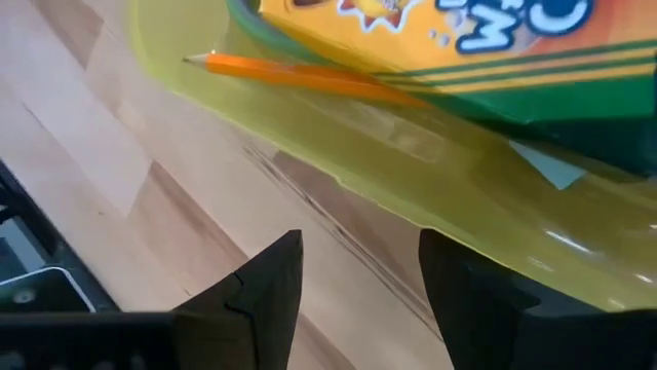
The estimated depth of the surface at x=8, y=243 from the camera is 20.7 centimetres.
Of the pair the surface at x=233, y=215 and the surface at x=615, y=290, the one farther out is the surface at x=233, y=215.
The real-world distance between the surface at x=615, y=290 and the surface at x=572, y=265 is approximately 1.3 centimetres.
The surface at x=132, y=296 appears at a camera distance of 19.4 centimetres.
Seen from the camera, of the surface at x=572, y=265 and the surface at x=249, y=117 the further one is the surface at x=249, y=117.
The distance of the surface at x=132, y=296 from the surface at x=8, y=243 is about 9.2 centimetres.
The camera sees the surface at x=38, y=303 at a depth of 17.7 centimetres.
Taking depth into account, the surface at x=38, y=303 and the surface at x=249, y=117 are 15.7 centimetres apart.
